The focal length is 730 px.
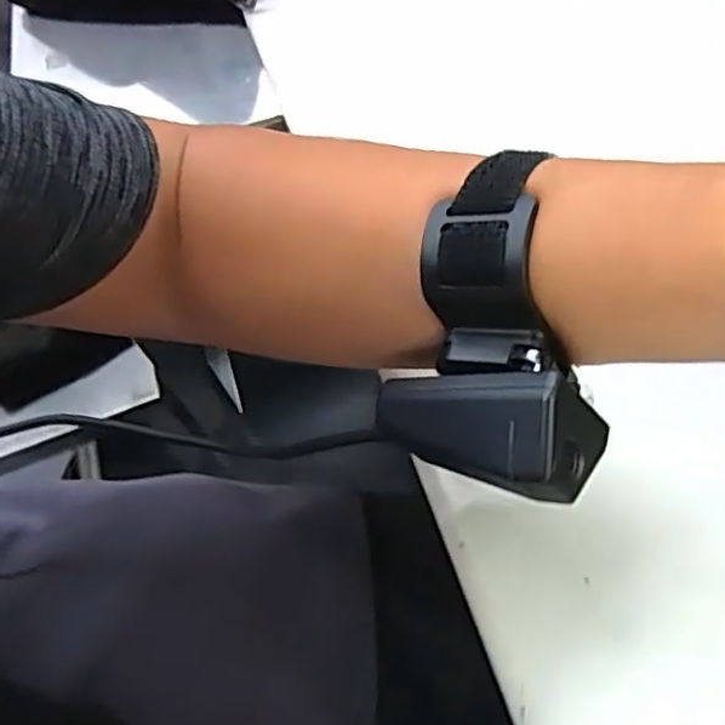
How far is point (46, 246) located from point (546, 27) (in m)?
0.422

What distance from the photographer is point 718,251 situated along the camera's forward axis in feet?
0.560

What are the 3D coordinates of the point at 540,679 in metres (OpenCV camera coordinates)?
(0.064, 0.107, 0.266)

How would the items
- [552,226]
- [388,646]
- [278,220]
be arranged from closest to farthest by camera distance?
[552,226] → [278,220] → [388,646]

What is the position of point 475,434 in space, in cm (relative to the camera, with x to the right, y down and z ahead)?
(3.4, 1.9, 21.4)

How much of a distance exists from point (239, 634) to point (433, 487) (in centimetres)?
14.3

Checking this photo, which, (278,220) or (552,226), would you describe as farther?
(278,220)

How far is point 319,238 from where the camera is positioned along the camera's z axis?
0.790 ft

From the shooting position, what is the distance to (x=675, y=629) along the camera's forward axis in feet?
0.861

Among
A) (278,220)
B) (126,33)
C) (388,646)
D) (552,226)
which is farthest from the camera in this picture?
(126,33)

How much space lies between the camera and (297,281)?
252mm

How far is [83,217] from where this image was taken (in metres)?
0.246

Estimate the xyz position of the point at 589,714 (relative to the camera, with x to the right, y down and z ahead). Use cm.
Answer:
(7.8, 11.5, 25.8)

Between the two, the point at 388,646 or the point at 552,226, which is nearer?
the point at 552,226

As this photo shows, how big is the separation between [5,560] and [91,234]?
217 mm

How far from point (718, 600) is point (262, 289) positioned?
197 millimetres

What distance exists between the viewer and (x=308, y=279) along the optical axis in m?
0.249

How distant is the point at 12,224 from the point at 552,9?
1.404ft

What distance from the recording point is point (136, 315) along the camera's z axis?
296 millimetres

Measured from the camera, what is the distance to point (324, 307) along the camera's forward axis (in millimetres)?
252

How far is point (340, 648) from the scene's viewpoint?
0.395 metres

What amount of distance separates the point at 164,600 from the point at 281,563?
0.056 meters

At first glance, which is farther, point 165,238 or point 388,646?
point 388,646
